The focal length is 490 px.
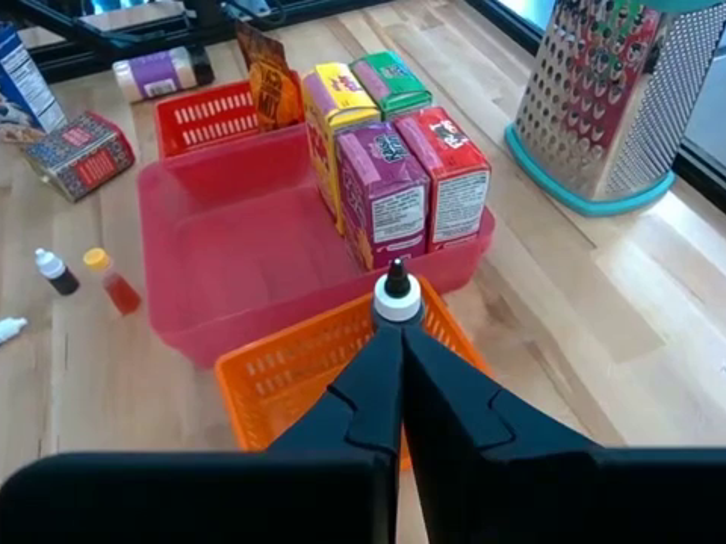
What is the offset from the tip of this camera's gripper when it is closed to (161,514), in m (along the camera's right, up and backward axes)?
(-0.026, -0.001, 0.072)

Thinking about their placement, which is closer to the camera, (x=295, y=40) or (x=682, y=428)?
(x=682, y=428)

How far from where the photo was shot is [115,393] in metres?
0.368

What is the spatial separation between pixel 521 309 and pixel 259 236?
23.8 cm

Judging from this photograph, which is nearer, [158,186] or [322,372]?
[322,372]

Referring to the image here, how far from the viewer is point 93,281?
0.435 m

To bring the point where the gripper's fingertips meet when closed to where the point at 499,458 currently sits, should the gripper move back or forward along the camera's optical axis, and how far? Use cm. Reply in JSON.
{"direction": "back", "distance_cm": 5.4}

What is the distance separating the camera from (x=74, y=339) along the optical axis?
399 millimetres

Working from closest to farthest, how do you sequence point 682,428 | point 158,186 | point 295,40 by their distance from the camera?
1. point 682,428
2. point 158,186
3. point 295,40

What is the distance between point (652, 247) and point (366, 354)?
0.416 m

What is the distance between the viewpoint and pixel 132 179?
0.519 meters

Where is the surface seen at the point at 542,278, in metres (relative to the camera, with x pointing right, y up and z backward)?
(0.149, -0.005, -0.409)

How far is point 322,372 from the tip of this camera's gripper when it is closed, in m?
0.264

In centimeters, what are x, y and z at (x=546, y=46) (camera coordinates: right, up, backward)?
(16.1, 19.8, -42.9)

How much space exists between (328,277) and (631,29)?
29.2cm

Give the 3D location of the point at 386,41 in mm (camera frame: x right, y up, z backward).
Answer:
(32, 311, -662)

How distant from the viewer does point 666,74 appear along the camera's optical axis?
1.174 ft

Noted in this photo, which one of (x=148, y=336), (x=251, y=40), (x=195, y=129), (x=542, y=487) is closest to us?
(x=542, y=487)

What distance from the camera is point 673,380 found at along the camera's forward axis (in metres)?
0.348

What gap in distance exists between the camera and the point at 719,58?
204.9 centimetres

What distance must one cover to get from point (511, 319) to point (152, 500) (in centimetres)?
37.5

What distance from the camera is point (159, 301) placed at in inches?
13.92

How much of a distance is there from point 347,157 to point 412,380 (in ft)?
0.858

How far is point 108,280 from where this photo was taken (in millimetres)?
381

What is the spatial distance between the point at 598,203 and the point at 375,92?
0.742 ft

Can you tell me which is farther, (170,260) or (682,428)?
(170,260)

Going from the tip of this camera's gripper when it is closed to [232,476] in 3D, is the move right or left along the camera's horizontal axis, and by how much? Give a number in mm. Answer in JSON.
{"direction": "left", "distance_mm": 20}
